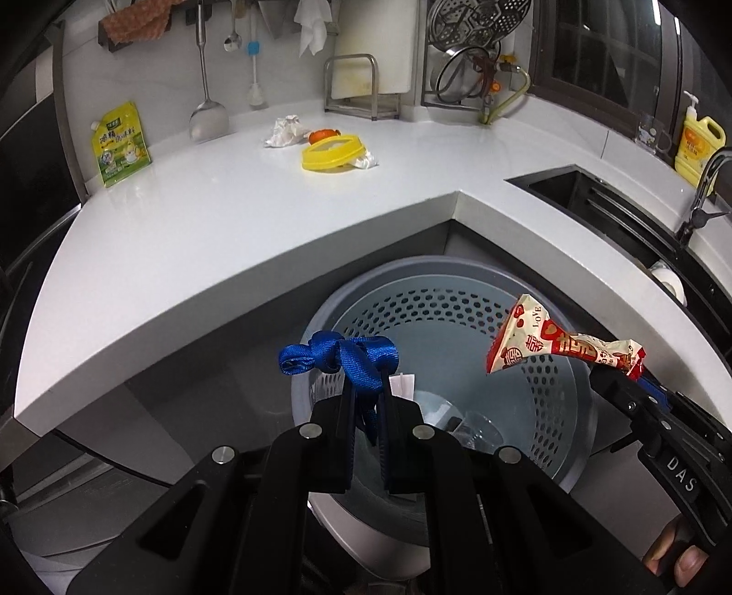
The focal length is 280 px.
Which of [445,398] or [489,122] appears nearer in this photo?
[445,398]

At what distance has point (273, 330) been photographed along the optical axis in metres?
0.235

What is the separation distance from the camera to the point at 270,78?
496 mm

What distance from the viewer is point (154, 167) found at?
401 mm

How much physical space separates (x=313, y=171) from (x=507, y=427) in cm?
39.5

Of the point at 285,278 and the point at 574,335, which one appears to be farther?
the point at 285,278

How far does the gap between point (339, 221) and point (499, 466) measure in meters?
0.194

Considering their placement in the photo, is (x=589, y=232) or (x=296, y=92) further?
(x=296, y=92)

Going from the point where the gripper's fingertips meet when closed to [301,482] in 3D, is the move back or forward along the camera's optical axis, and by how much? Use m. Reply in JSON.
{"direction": "back", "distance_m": 0.074}

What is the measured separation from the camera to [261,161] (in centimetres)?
33.0

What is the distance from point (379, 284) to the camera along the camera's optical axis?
27.3 cm

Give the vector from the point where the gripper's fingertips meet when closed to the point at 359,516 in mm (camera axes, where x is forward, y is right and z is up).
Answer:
(9, -4, -97)

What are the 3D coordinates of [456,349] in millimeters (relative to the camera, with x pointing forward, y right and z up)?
(356, 120, -57)

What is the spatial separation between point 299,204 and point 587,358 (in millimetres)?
243

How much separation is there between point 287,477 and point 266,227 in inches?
7.52

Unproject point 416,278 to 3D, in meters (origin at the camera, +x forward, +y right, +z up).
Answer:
(0.288, 0.052, 0.029)

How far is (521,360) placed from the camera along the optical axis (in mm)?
122

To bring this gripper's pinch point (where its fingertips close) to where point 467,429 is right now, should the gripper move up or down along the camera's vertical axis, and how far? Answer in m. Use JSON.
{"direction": "down", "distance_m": 0.145}

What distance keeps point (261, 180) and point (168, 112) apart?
459 millimetres

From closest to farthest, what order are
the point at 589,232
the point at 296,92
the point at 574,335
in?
the point at 574,335 → the point at 589,232 → the point at 296,92

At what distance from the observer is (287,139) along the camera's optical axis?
36.6cm

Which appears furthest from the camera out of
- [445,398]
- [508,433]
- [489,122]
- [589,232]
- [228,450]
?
[489,122]

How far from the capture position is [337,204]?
0.755 ft

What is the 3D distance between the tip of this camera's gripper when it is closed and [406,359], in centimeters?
25.2

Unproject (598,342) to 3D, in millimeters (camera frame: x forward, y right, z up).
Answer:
(122, 136, -21)

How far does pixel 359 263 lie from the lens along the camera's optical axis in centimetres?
25.5

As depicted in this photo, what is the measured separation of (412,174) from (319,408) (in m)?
0.276
